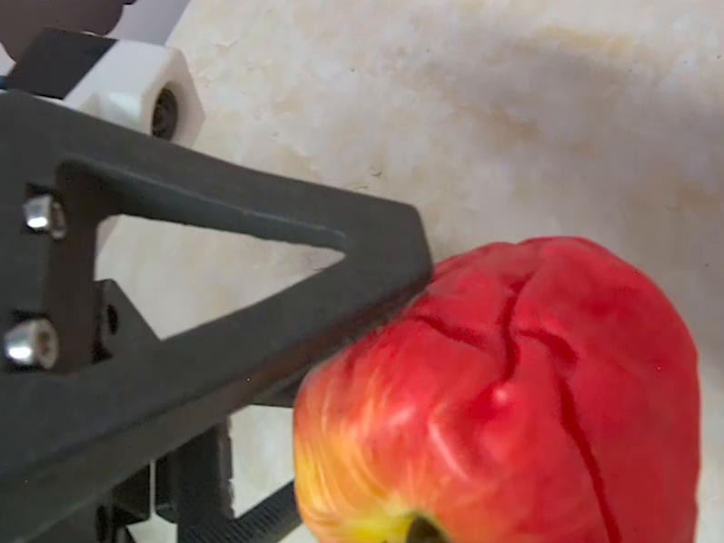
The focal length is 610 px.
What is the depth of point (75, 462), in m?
0.082
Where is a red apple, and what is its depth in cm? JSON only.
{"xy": [510, 417], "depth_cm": 8.6}
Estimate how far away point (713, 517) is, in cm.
21.2
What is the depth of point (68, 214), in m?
0.103
